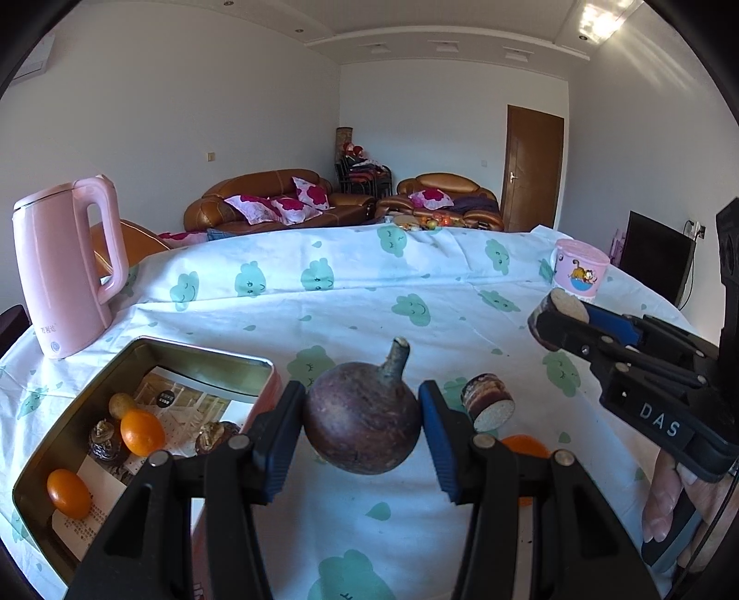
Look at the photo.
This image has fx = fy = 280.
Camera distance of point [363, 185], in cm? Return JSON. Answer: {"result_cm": 364.8}
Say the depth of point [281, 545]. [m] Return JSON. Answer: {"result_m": 0.111}
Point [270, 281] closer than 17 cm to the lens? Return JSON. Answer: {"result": false}
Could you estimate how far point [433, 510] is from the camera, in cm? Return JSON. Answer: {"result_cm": 13.2}
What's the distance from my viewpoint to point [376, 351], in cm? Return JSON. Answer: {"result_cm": 26.1}
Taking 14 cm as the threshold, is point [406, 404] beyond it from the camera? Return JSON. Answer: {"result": false}
